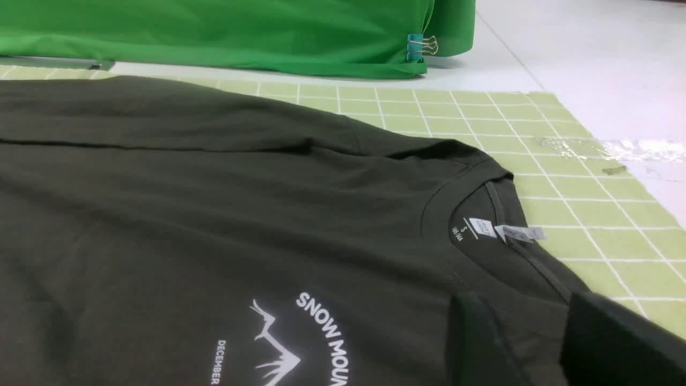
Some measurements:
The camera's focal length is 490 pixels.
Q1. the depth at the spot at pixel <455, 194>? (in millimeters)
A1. Looks like 433 millimeters.

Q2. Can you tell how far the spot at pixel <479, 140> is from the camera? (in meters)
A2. Approximately 0.530 meters.

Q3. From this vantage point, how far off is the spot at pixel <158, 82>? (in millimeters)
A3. The camera is 564 millimeters from the spot at pixel <158, 82>.

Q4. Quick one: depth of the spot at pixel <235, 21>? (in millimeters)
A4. It's about 620 millimeters away.

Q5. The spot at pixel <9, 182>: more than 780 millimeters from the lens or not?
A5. No

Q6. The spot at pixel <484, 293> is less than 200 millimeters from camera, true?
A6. No

